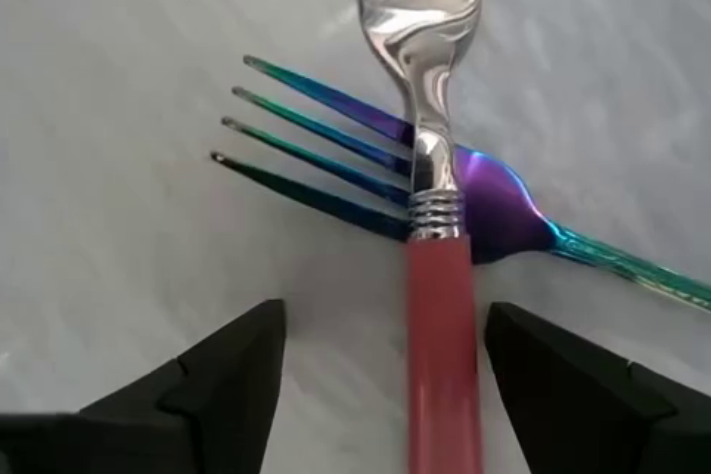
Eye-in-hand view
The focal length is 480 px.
### Splitting the image down the middle, would the left piece hold less or more of the iridescent blue-purple fork at 499,208 than the right piece?
Less.

### If the iridescent blue-purple fork at 499,208 must end up exactly halfway across the photo, which way does it travel, right or left?
Left.

